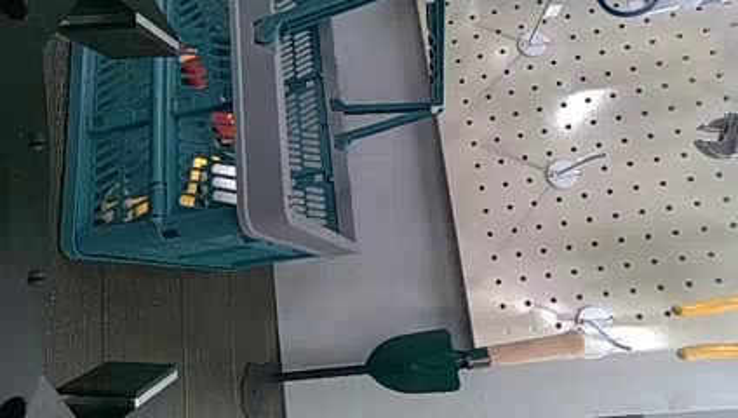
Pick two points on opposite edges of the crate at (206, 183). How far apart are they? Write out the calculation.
Physical span ≈ 24.0 cm
Edges: (68, 134), (331, 134)
Span in the image = 331 - 68 = 263 px
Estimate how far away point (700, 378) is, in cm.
42.7
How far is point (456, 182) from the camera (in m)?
0.479
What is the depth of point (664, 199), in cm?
43.3
